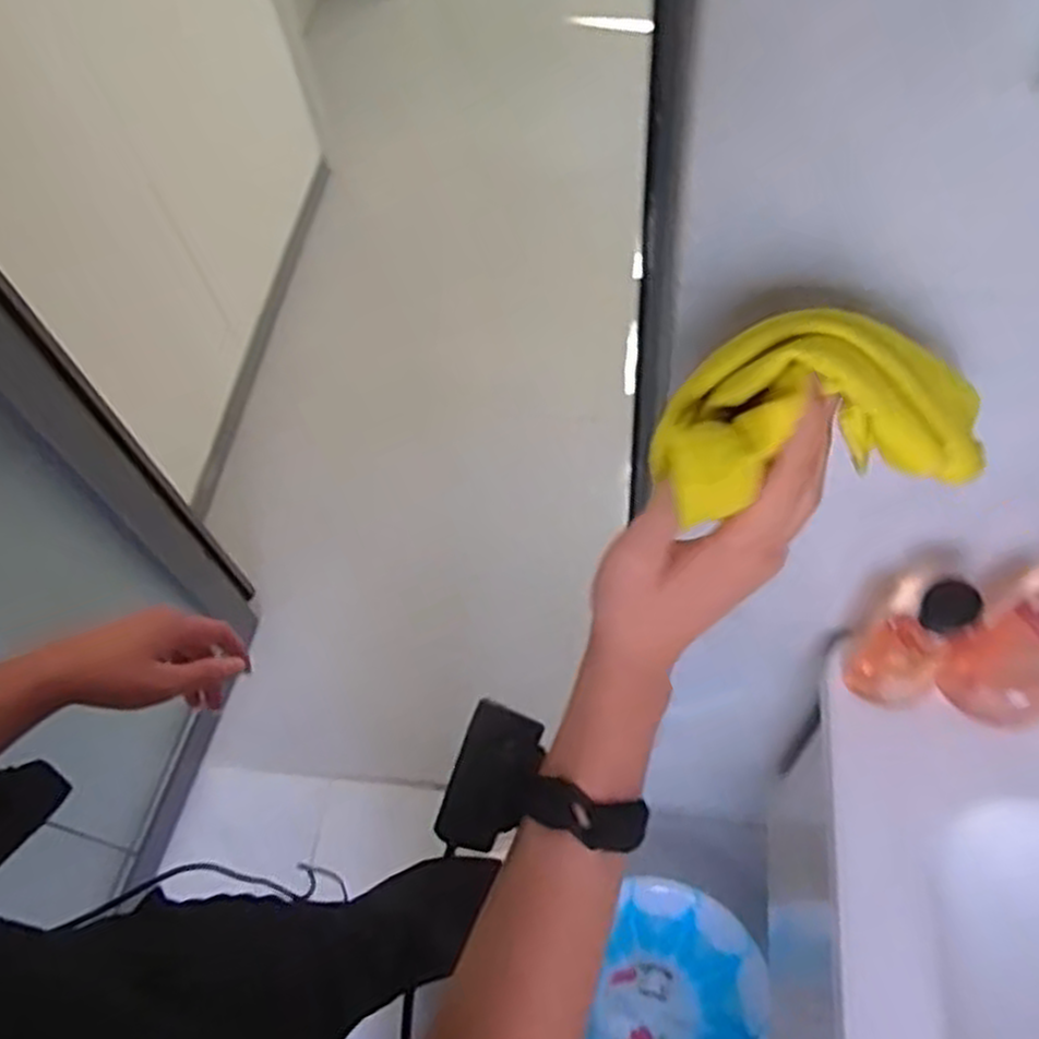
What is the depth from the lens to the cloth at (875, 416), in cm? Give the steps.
Edge pixels: (649, 453), (979, 398)
True size across the line of sight ≈ 14.8 cm
Apparent size = √((979 − 649)² + (453 − 398)²) = 335 px
Focal length ≈ 860 px
Depth = focal length × true size / apparent size = 860 × 14.8 / 335 = 38.0 cm
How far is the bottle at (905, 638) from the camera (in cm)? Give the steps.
Edge pixels: (952, 576), (867, 701)
True size across the line of sight ≈ 11.5 cm
Apparent size = √((952 − 867)² + (701 − 576)²) = 151 px
Depth = focal length × true size / apparent size = 860 × 11.5 / 151 = 65.5 cm
